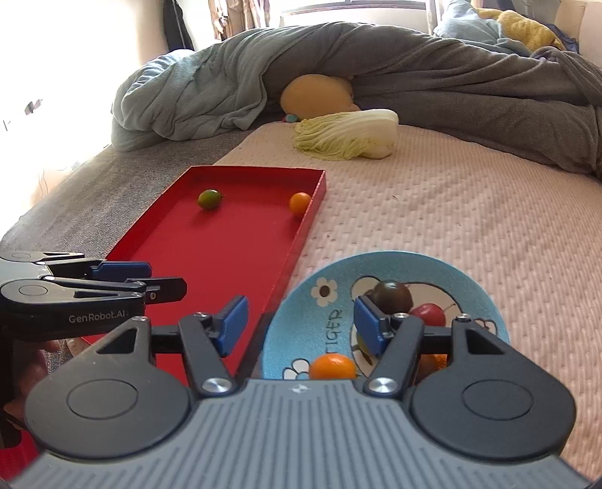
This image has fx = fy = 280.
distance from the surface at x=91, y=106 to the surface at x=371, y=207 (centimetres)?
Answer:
204.0 centimetres
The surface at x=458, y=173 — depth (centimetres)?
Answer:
38.6 centimetres
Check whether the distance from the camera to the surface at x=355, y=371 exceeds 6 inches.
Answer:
Yes
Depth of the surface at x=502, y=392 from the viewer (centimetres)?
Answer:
4.5 centimetres
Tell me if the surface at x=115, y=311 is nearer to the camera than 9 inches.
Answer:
Yes
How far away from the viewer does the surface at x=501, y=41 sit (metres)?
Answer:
0.485 metres
